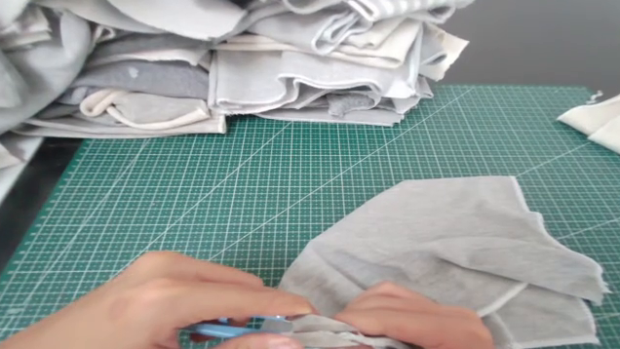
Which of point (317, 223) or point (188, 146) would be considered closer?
point (317, 223)

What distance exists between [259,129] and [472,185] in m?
0.23

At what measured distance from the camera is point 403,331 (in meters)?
0.13

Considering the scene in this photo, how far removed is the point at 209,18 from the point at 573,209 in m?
0.40

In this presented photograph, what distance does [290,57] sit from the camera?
303 mm

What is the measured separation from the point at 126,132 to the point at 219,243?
0.628ft

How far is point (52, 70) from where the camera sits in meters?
0.29

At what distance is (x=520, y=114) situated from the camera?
0.36 meters

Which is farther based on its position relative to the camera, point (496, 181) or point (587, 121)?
point (587, 121)

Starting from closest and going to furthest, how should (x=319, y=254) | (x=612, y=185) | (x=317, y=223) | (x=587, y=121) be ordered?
(x=319, y=254) → (x=317, y=223) → (x=612, y=185) → (x=587, y=121)

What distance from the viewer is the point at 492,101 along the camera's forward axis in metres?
0.38

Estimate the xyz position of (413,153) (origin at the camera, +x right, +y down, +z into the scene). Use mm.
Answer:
(111, -28, 317)

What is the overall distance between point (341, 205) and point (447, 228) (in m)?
0.10

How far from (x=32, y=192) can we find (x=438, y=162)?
0.46 meters

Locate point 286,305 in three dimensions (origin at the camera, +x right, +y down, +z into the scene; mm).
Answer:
(-11, 83, 134)

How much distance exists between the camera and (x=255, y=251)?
0.794 feet

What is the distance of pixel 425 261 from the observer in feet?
0.73

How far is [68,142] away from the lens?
0.37 m

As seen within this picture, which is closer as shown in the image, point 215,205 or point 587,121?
point 215,205

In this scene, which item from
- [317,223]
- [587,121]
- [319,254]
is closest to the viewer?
[319,254]

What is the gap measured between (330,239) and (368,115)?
20.2 cm

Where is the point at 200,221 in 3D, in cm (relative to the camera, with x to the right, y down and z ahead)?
(-9.5, 5.6, 26.4)

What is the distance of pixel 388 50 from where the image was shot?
0.28m
